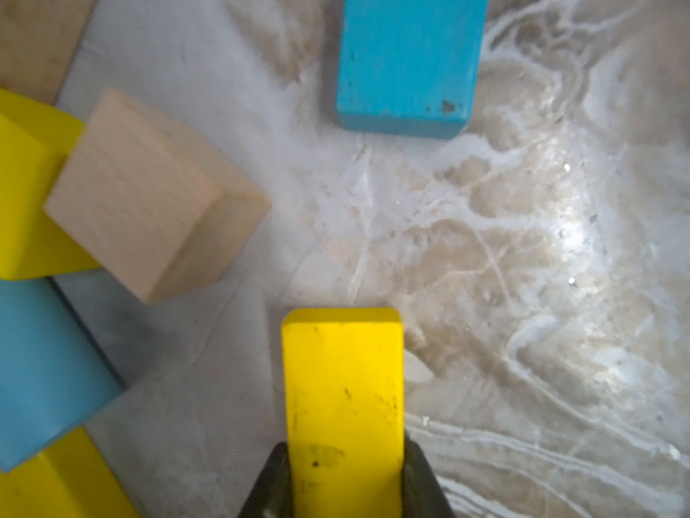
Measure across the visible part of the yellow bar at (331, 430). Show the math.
Real size ≈ 2.6 cm
Opposite edges: (288, 431), (403, 430)
Size in pixels = √((403 − 288)² + (431 − 430)²) = 115 px
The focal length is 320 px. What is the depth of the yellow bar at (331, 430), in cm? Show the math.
Depth = focal length × real size ÷ size in pixels = 320 × 2.6 ÷ 115 = 7.2 cm
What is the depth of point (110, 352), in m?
0.10
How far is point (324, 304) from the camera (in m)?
0.09
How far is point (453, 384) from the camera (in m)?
0.09
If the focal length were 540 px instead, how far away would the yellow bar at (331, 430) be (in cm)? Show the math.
Depth = focal length × real size ÷ size in pixels = 540 × 2.6 ÷ 115 = 12.2 cm
